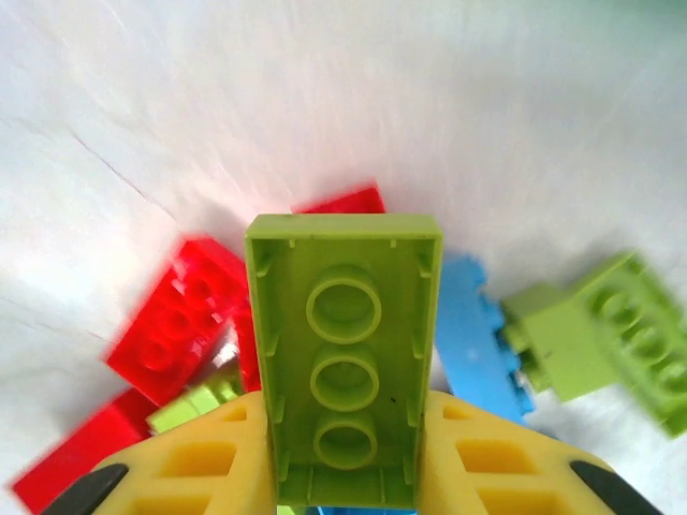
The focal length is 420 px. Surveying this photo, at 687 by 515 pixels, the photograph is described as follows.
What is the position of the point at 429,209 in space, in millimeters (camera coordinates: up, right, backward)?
(20, 36, -167)

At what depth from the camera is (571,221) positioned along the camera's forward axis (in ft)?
0.526

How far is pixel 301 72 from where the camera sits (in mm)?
167

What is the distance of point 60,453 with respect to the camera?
16.5cm

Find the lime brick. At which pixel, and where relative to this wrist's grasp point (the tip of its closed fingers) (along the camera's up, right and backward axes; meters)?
[344,354], offset (0.018, 0.000, 0.017)

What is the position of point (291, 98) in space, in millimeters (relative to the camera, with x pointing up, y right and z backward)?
(65, -19, -169)

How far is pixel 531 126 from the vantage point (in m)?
0.158

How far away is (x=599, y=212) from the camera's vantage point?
0.159 m

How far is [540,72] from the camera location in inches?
6.13

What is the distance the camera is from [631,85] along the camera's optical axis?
152 mm

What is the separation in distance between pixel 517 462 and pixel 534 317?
0.079 meters

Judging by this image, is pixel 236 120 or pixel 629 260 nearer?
pixel 629 260

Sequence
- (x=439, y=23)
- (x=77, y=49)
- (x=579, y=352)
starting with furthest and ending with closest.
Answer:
(x=77, y=49) > (x=439, y=23) > (x=579, y=352)

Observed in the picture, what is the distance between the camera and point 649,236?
0.515 feet

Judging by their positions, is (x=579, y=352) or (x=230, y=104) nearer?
(x=579, y=352)

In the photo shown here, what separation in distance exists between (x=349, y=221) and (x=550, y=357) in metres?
0.101

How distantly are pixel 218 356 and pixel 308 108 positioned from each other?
0.110 metres

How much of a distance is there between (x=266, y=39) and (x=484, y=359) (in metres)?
0.147
